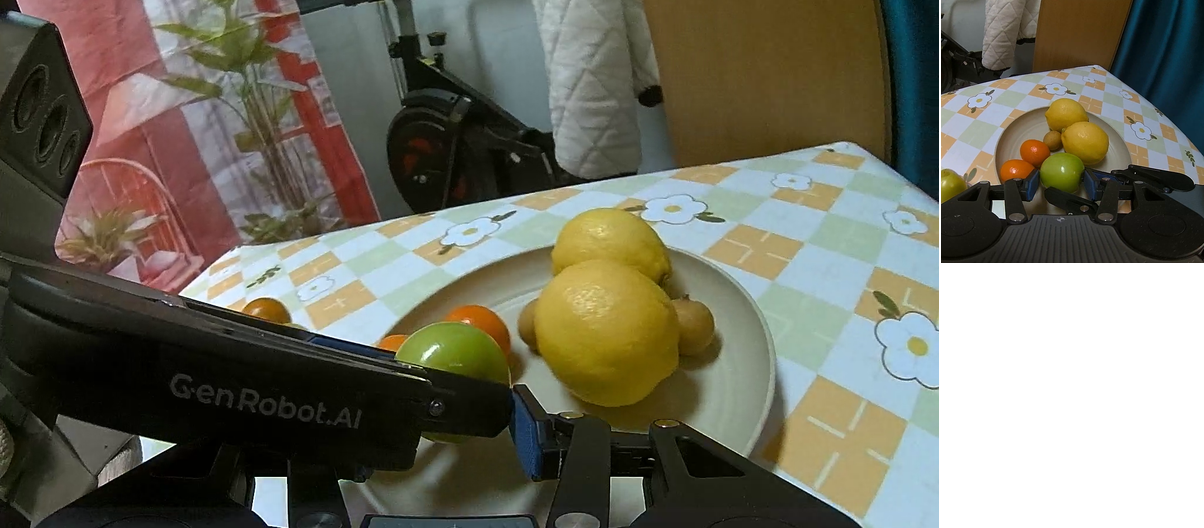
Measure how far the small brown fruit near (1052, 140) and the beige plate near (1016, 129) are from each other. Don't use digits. Six centimetres.
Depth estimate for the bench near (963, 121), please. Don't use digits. Twenty-three centimetres.
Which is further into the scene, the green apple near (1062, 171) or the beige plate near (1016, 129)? The beige plate.
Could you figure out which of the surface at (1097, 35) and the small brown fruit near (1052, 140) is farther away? The surface at (1097, 35).
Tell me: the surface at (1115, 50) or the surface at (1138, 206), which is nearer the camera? The surface at (1138, 206).
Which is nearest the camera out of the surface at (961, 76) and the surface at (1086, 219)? The surface at (1086, 219).
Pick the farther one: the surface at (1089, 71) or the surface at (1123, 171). The surface at (1089, 71).
